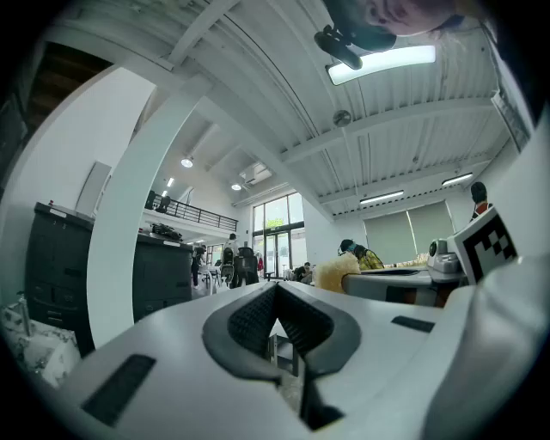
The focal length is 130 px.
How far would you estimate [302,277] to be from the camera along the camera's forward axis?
411.7cm

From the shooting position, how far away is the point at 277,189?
623.8 centimetres

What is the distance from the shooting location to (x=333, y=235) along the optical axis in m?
4.863

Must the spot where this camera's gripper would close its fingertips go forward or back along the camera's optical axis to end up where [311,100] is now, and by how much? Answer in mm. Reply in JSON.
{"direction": "forward", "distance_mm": 1088}

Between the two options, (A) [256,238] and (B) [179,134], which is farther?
(A) [256,238]

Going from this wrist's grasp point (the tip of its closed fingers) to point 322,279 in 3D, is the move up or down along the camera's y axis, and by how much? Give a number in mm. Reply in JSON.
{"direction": "down", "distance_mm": 31}

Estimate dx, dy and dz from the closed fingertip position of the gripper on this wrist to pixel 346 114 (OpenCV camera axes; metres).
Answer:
(0.739, -1.141, 0.929)

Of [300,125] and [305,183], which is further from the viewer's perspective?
[305,183]

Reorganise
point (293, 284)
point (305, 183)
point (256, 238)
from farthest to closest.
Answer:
point (256, 238) > point (305, 183) > point (293, 284)

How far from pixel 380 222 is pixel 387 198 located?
94.8 cm

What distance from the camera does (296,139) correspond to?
1.799 m

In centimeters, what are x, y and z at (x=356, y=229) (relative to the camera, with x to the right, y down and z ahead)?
(311.4, 40.6, 452.0)

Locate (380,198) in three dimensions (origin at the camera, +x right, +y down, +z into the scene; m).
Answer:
(2.789, -0.544, 2.880)

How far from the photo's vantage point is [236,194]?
7.485m

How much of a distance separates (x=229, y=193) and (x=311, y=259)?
5590mm

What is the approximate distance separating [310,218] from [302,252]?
59.62 inches

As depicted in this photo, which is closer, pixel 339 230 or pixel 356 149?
pixel 356 149

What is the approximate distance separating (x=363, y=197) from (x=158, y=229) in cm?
458.8

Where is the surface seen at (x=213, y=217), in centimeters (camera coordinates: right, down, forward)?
(-320.5, -3.4, 636.0)

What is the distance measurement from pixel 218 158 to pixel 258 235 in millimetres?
4288

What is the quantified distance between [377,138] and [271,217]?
18.518ft

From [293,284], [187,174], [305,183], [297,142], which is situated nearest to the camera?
[293,284]

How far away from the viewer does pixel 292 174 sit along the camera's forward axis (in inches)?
87.87

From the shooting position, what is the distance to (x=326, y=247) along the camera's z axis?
489.1 cm

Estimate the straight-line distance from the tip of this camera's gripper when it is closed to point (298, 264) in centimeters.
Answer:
578.9

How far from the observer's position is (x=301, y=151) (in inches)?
72.26

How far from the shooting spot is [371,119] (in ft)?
4.101
